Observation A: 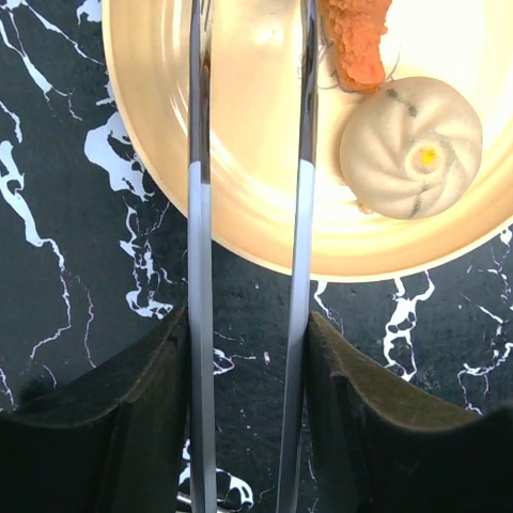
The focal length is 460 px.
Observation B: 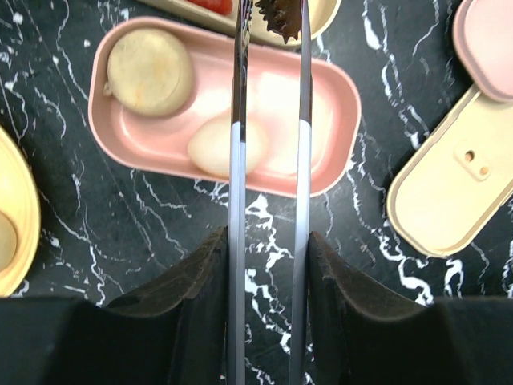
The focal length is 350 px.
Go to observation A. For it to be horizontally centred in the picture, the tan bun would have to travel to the left.
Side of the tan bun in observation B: left.
